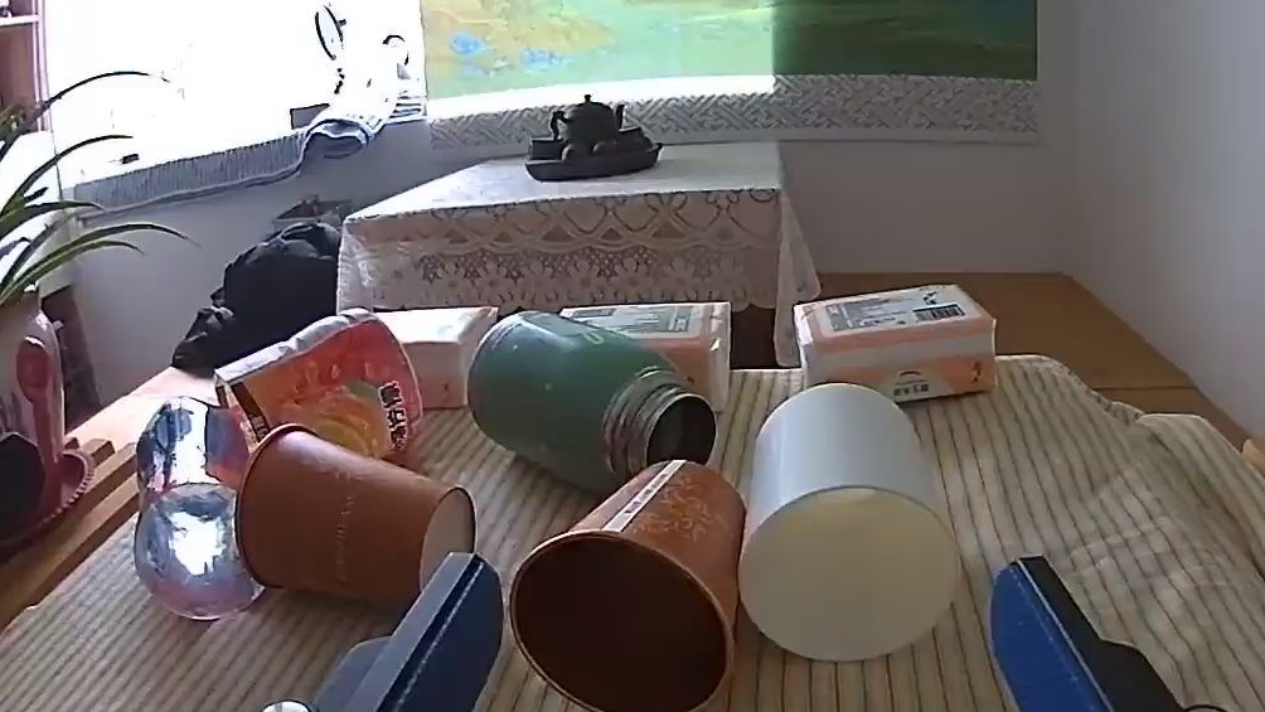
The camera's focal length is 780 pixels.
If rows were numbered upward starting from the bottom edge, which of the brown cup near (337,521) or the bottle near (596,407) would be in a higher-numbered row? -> the bottle
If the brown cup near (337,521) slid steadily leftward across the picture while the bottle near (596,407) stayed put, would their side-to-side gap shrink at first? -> no
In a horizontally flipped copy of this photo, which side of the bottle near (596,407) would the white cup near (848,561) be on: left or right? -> left
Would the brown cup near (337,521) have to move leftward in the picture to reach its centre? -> no
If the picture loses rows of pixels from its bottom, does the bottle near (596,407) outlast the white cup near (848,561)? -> yes
